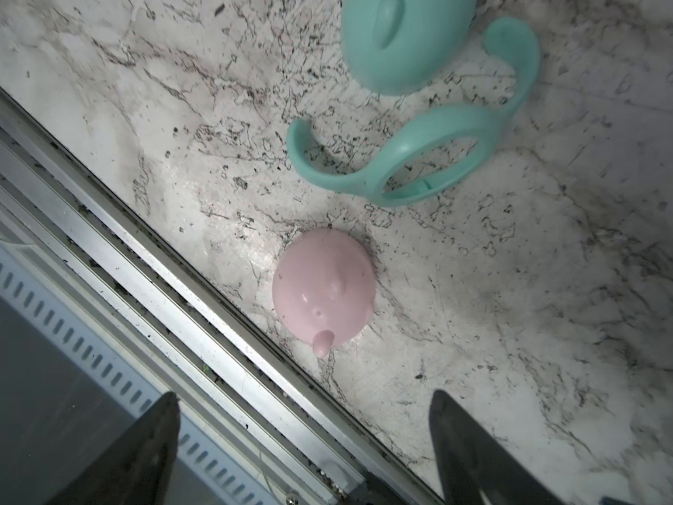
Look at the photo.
**Depth reading at pixel (636, 160) in centimetres? Use a full sentence.**
Pixel (636, 160) appears at a camera distance of 19.0 cm.

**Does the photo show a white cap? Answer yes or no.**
no

**Where in the image do you see the pink cap, and how far from the camera (in centimetres)?**
(324, 290), 15.9 cm

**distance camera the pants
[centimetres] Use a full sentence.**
I can't spot any pants.

**What's the straight distance from pixel (630, 248) over to pixel (364, 102) in centimetres? Use a full sentence.**
A string stretched from pixel (630, 248) to pixel (364, 102) would measure 18.4 cm.

